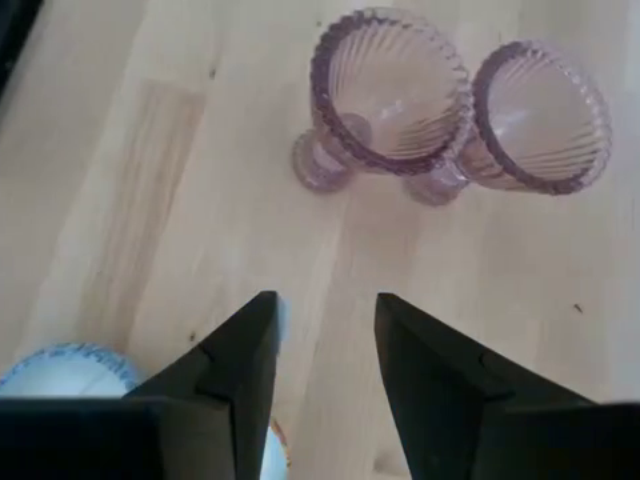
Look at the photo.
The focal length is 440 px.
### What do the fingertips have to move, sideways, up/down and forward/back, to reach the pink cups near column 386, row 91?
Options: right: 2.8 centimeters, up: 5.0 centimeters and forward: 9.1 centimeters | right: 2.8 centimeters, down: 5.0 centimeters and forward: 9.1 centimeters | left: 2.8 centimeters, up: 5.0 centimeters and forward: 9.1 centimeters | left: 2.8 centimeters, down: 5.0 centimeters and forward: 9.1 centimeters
right: 2.8 centimeters, up: 5.0 centimeters and forward: 9.1 centimeters

